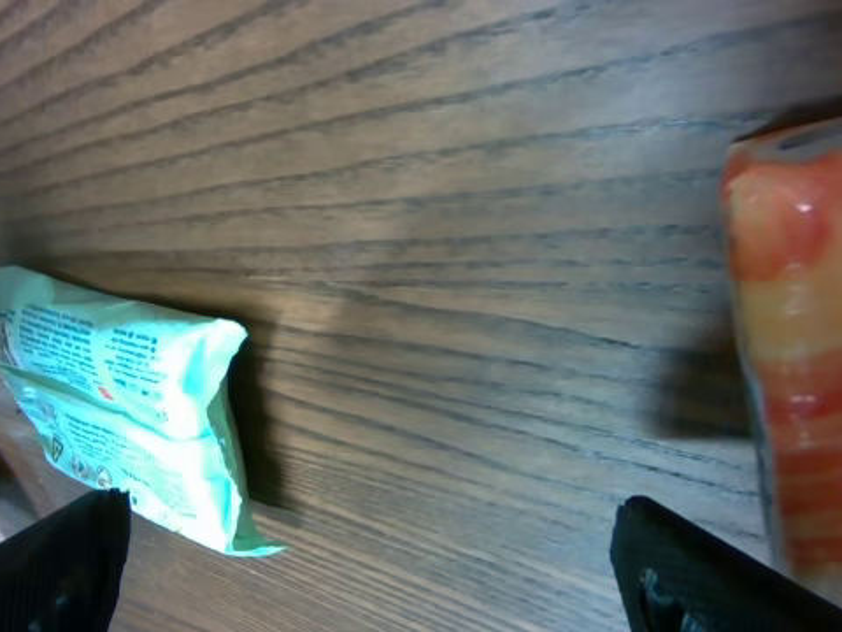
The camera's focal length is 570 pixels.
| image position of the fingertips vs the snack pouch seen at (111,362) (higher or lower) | Lower |
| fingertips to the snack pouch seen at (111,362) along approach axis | 6 cm |
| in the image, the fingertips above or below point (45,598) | Above |
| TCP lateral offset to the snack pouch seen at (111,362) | Left by 7 cm |
